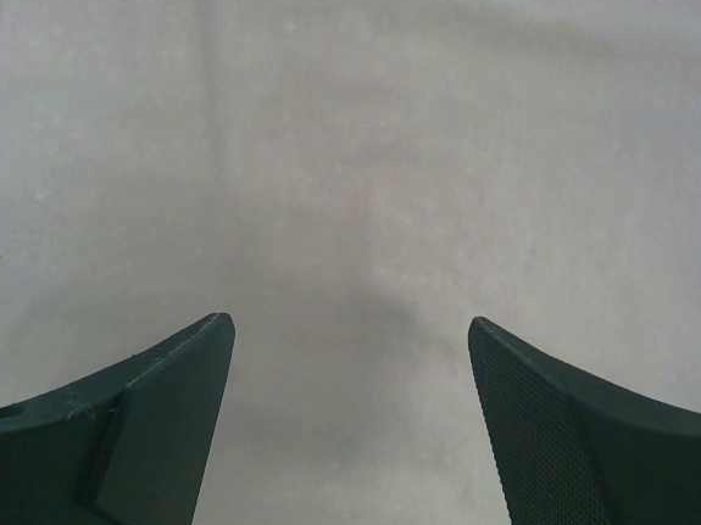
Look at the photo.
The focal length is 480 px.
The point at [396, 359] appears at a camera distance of 19.8 centimeters.
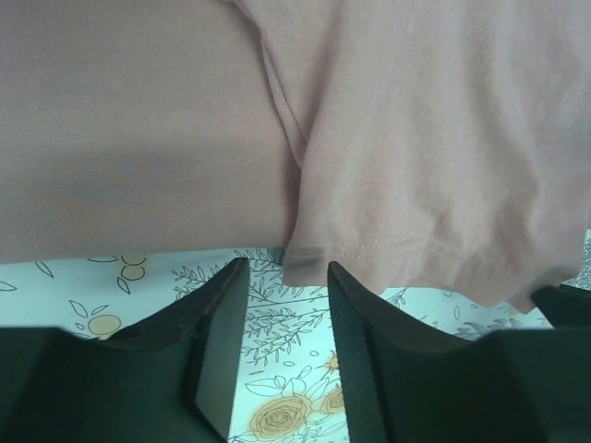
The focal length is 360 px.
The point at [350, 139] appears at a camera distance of 13.8 centimeters.
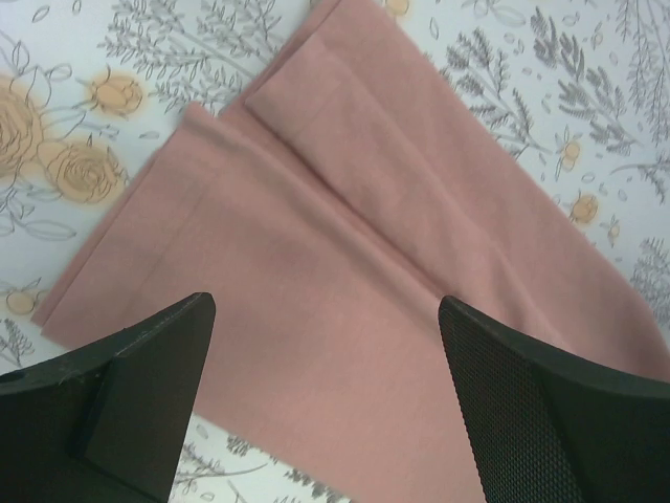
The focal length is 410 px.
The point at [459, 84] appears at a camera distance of 22.6 centimeters.
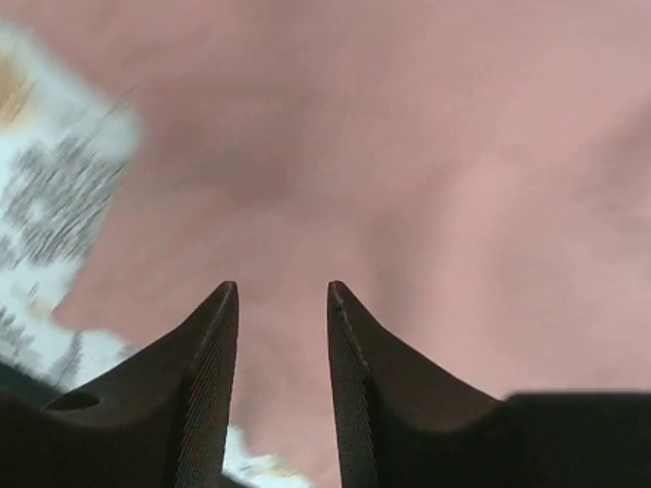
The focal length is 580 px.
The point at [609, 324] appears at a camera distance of 20.3 centimeters.
